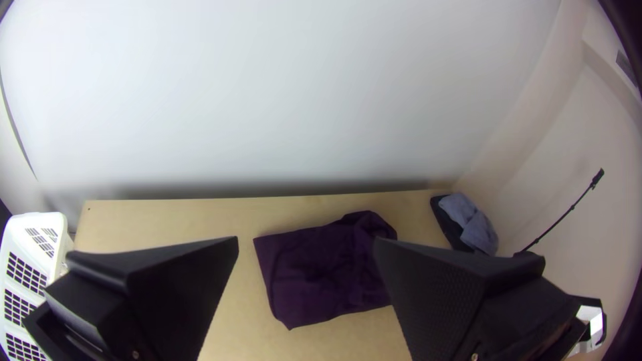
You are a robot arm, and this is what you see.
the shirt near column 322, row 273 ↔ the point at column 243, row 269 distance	0.152 m
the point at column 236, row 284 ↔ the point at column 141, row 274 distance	0.391 m
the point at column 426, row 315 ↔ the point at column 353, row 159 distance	0.651 m
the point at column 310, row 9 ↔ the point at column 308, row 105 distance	0.222 m
